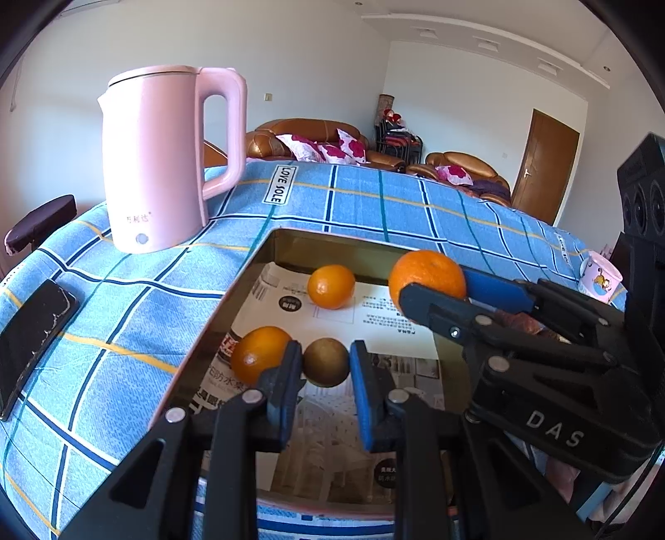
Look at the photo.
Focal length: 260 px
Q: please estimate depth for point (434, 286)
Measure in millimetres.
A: 123 millimetres, roughly.
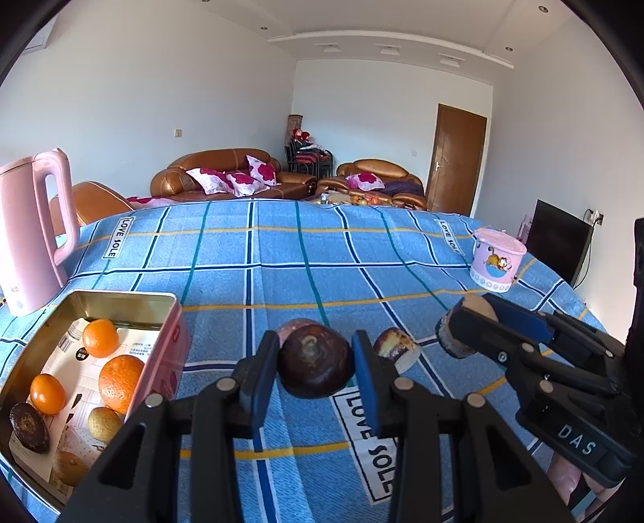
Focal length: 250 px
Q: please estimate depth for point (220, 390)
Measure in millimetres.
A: 73 millimetres, roughly.
